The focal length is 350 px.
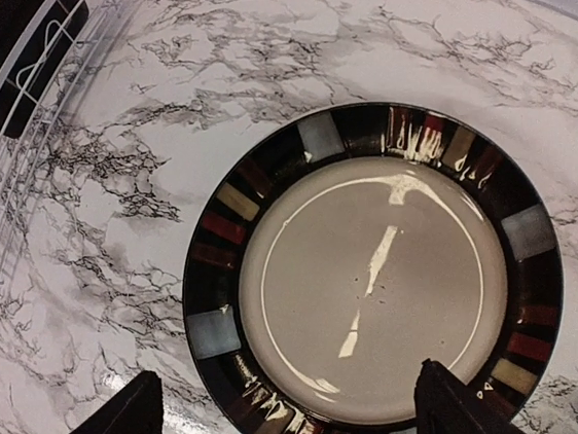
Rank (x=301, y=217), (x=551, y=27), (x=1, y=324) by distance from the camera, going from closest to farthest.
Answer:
(x=301, y=217)
(x=551, y=27)
(x=1, y=324)

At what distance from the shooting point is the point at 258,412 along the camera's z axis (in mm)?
179

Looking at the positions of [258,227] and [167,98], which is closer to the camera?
[258,227]

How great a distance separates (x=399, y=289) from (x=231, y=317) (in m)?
0.099

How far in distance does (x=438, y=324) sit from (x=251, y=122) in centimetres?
20.5

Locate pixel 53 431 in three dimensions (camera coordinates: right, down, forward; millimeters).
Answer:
(-231, 214, 252)

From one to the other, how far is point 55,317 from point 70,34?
306mm

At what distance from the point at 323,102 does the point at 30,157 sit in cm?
34.7

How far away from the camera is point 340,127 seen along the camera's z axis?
0.215 meters

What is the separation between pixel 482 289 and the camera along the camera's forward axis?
18.0 centimetres

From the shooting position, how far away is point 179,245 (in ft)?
0.883

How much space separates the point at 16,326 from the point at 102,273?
0.146 m

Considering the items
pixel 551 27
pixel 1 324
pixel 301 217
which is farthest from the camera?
pixel 1 324

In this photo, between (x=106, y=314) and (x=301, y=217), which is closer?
(x=301, y=217)

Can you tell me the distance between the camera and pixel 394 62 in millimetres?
268

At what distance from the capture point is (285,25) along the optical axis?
0.303 m

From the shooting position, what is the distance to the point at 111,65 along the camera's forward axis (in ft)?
1.137

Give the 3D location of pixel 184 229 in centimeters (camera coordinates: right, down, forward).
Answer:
(-8.2, 1.0, 27.1)

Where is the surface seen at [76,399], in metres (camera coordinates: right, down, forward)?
(-0.194, 0.169, 0.255)

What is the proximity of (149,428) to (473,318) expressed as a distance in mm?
172

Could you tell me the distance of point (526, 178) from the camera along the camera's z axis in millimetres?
174

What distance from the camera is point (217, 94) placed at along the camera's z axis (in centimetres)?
29.8
